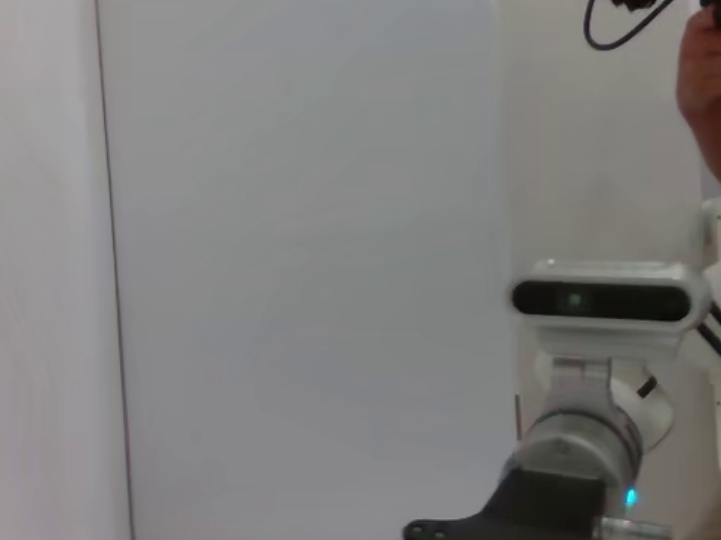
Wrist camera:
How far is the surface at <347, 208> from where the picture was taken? 809 mm
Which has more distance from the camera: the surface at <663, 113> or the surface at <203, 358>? the surface at <663, 113>
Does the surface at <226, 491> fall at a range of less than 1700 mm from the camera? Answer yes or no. yes
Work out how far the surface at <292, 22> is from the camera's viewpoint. 820 mm
